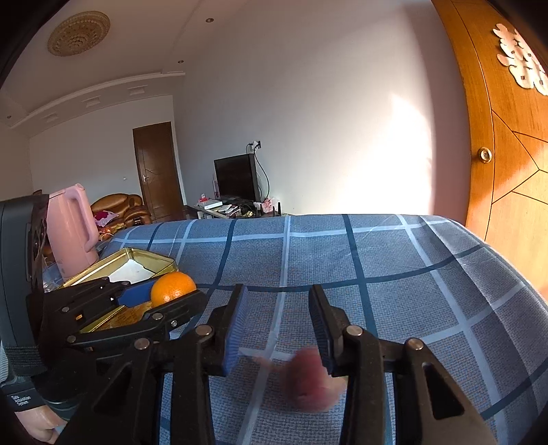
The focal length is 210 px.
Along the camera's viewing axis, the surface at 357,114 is 40 inches out.
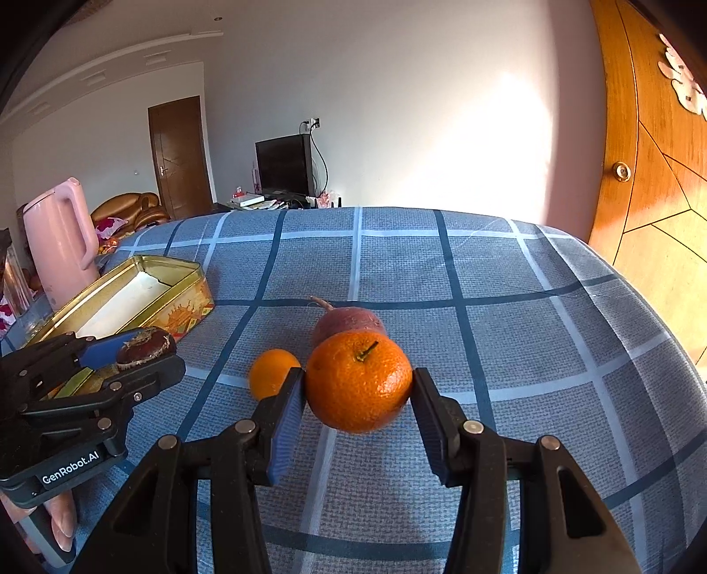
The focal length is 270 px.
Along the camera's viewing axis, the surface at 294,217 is 13 inches out.
